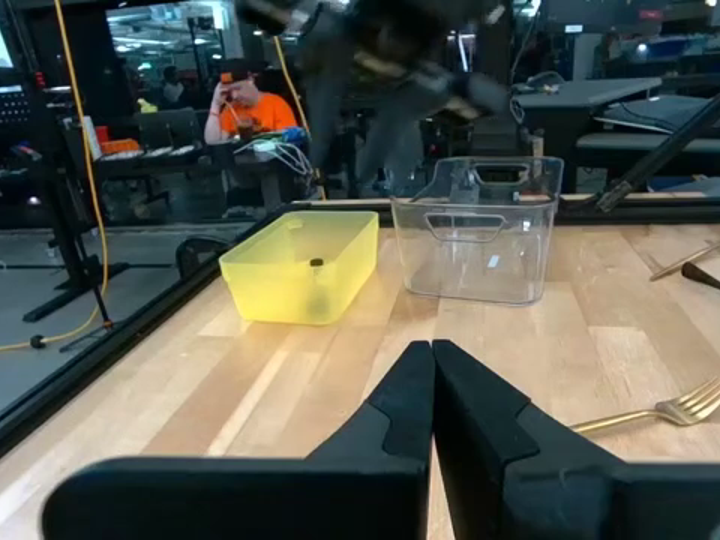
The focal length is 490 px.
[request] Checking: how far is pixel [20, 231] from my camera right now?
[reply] Looks like 4.02 m.
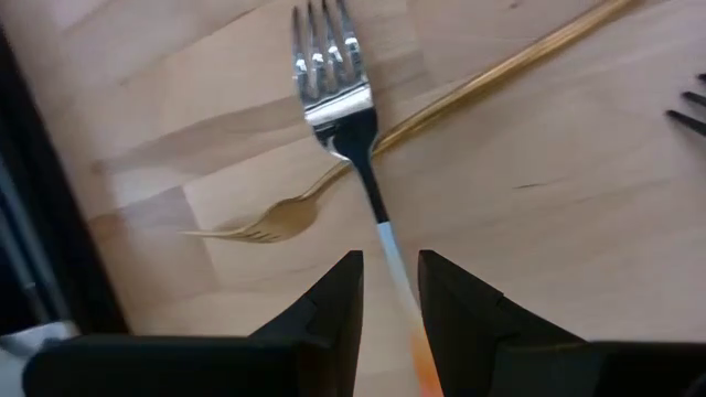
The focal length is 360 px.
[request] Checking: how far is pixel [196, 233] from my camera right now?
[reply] Looks like 0.15 m.
